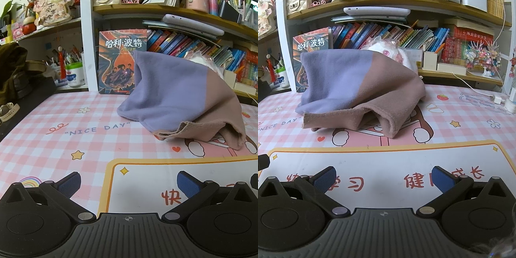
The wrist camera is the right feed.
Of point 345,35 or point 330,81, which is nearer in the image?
point 330,81

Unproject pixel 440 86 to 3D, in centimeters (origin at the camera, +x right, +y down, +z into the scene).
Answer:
(19.7, -15.8, 50.3)

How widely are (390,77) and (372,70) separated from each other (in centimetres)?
4.6

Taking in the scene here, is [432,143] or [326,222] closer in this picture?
[326,222]

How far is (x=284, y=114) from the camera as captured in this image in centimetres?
37.0

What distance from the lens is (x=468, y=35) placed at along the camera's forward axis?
0.456m

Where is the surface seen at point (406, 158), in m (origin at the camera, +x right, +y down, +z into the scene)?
(0.033, 0.049, 0.241)

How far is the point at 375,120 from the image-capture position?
33.0 centimetres

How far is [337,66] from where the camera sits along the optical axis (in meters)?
0.345

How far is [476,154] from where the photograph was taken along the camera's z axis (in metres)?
0.239

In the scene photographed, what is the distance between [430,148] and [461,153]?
0.059 meters

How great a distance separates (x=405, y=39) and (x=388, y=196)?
0.545 meters

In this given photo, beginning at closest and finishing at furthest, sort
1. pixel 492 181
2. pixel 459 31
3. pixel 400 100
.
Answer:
pixel 492 181 < pixel 400 100 < pixel 459 31

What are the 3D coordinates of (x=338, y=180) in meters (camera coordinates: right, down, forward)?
(-0.073, 0.077, 0.206)

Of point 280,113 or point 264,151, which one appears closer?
point 264,151

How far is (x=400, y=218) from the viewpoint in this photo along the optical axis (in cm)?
5.1

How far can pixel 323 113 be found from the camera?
23.7 cm

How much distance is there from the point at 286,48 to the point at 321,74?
28.1cm

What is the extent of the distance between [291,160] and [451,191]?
0.891 ft

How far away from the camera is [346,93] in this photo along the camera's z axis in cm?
32.3

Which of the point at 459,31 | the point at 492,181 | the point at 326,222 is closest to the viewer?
the point at 326,222

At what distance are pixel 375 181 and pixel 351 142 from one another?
0.324 feet

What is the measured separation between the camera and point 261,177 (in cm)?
19.3
